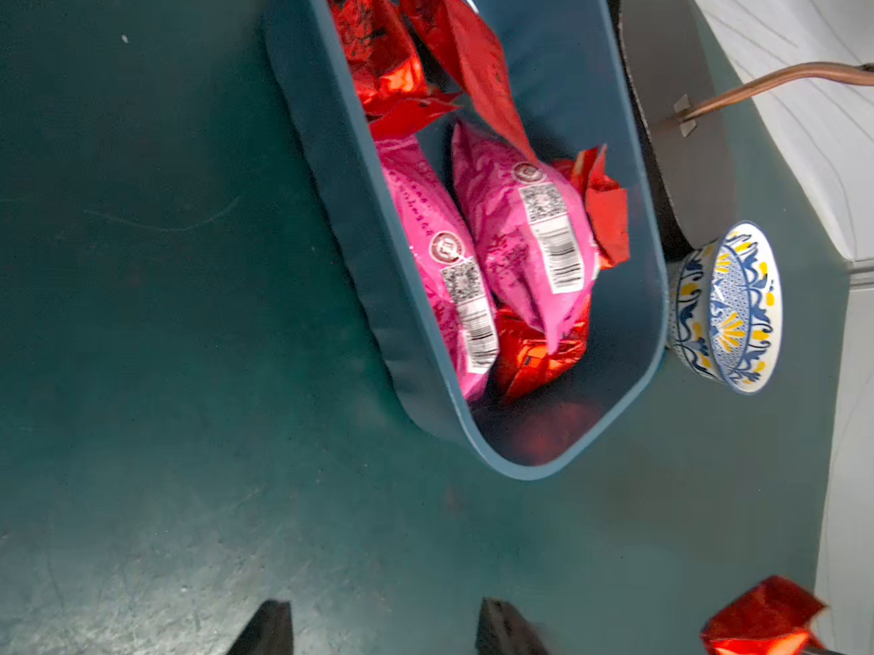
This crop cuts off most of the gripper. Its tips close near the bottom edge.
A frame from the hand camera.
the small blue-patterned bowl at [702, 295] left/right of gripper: Right
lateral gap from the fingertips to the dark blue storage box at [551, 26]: Right by 8.4 cm
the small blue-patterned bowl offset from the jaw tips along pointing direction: 23.3 cm
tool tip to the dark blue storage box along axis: 21.9 cm
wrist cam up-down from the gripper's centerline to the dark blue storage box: Up by 13.6 cm
